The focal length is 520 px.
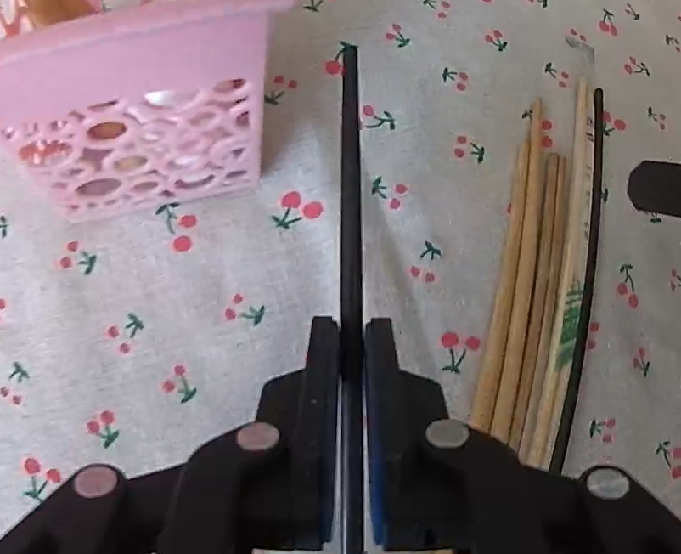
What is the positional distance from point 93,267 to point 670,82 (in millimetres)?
284

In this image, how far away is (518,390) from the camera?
0.174 m

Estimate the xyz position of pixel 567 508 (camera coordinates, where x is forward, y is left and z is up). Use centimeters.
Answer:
(6.9, -3.4, -3.6)

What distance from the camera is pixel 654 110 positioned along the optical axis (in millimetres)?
217

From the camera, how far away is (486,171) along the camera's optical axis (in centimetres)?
19.4

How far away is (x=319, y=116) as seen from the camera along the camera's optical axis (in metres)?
0.187

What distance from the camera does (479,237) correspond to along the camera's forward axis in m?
0.188

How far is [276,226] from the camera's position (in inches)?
6.97

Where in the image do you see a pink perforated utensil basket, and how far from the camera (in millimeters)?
(109, 93), 99 millimeters

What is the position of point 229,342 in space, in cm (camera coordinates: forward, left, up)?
(16.6, 3.6, -2.2)

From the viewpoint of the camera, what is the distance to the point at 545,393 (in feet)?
0.565

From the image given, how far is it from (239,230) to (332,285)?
0.036 m

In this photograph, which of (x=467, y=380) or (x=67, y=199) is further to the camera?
(x=467, y=380)

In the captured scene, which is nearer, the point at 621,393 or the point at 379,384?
the point at 379,384

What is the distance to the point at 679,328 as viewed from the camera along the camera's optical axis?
0.633 ft

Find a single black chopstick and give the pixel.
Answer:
(349, 178)

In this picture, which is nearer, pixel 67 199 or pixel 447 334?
pixel 67 199

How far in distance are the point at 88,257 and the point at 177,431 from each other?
2.55 inches

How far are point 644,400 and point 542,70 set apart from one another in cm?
15.1
